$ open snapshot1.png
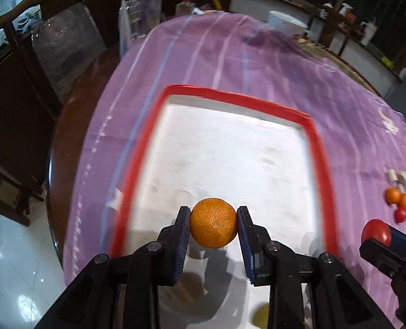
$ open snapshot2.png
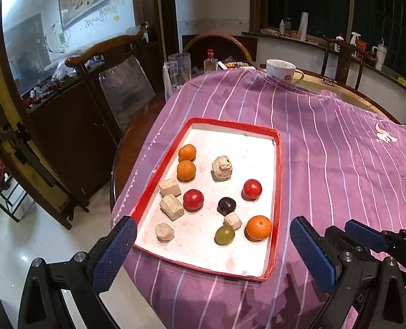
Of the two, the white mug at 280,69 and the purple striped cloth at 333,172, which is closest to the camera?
The purple striped cloth
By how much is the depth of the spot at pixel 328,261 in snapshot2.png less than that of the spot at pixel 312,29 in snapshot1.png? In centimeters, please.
87.6 cm
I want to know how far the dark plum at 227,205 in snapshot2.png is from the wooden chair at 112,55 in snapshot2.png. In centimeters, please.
72.2 cm
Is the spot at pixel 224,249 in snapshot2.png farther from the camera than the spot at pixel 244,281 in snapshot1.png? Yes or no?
Yes
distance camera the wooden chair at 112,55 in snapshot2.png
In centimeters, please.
57.2 cm
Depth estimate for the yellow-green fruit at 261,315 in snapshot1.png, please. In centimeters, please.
12.1 cm
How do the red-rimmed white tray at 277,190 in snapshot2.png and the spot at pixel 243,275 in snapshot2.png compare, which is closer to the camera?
The spot at pixel 243,275 in snapshot2.png
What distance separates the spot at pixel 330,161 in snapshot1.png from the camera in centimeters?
21.5 cm
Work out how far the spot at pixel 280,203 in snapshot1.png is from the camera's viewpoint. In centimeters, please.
18.0 cm
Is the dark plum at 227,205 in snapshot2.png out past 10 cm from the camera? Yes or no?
Yes
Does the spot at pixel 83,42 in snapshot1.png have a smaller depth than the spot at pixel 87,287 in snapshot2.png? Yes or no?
No
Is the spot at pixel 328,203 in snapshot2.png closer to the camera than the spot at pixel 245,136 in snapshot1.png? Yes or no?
No
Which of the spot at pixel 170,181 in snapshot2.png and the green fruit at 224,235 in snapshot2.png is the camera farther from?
The spot at pixel 170,181 in snapshot2.png
